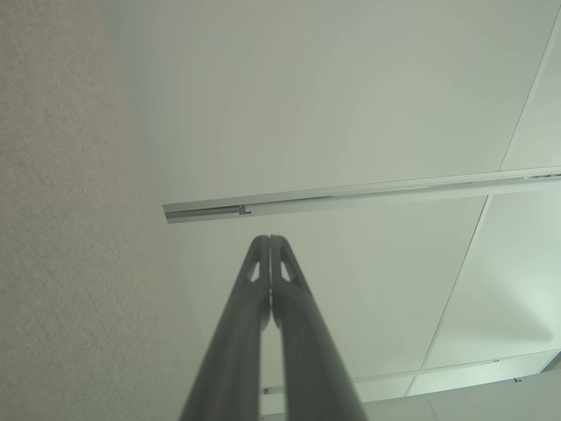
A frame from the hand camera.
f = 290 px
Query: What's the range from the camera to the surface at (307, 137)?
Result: 48.5cm
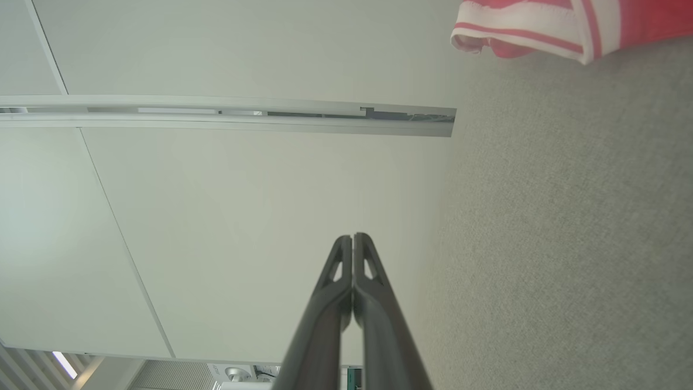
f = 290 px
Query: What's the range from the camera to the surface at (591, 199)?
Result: 16.9cm
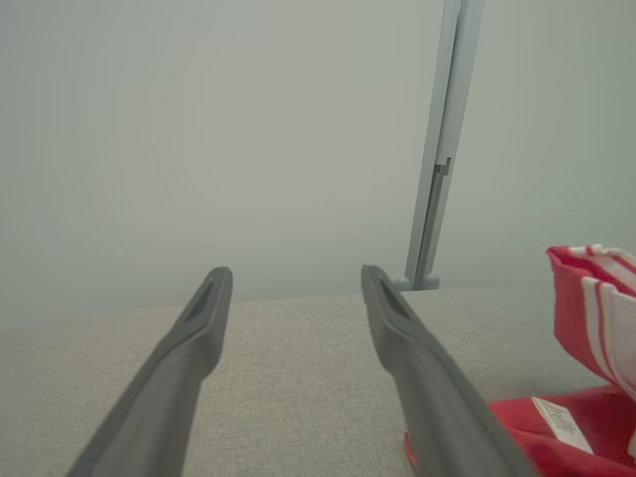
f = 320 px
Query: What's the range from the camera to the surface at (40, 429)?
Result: 21.0cm
